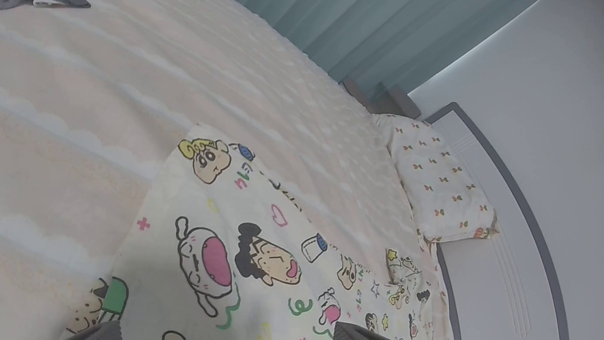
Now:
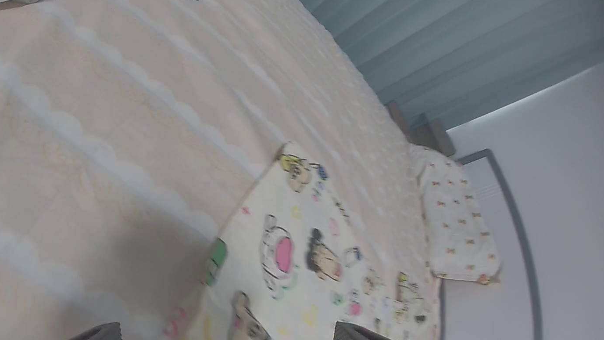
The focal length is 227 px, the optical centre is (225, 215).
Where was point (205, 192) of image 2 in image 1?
[69, 209]
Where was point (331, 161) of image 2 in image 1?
[267, 141]
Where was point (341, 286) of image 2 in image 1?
[302, 289]
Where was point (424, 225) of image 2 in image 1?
[404, 192]
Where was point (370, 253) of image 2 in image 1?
[341, 238]
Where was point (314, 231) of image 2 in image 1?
[246, 226]
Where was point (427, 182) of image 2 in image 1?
[398, 148]
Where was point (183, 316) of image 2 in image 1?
out of view
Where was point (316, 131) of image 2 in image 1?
[244, 111]
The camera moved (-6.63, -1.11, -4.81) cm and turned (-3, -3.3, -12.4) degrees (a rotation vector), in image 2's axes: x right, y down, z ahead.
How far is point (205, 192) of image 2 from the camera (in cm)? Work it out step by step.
Match in image 1: (69, 209)
Lens distortion: too large to triangulate
Depth by eye ≈ 17.0 cm
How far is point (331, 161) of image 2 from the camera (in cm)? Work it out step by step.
Match in image 1: (267, 141)
Lens distortion: too large to triangulate
Depth by eye ≈ 30.9 cm
